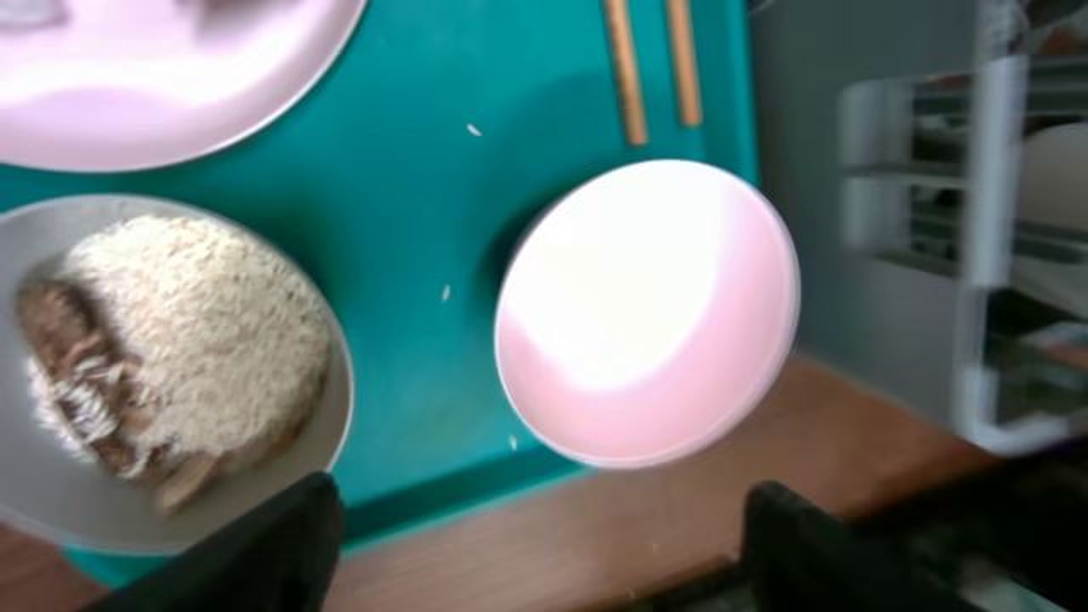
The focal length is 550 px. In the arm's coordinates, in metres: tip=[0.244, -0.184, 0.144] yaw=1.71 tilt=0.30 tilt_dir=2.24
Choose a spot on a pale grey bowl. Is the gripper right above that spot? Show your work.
Pale grey bowl: pixel (70, 504)
Spot straight below the gripper: (454, 287)
Error right in the picture ≈ -0.131 m
Error up in the picture ≈ -0.056 m
Picture right, in the arm's axes = (cos(yaw), sin(yaw)) = (cos(1.71), sin(1.71)) = (-0.139, 0.990)
Picture up, in the arm's axes = (-sin(yaw), cos(yaw)) = (-0.990, -0.139)
Move = error right × picture right + error up × picture up = -0.131 × (-0.139, 0.990) + (-0.056) × (-0.990, -0.139) = (0.074, -0.122) m
New position = tip + move = (0.244, -0.184) + (0.074, -0.122) = (0.318, -0.306) m
Length of the move = √(0.074² + (-0.122)²) = 0.143 m
Lined up (within 0.02 m)? 0.143 ≥ 0.02, so no
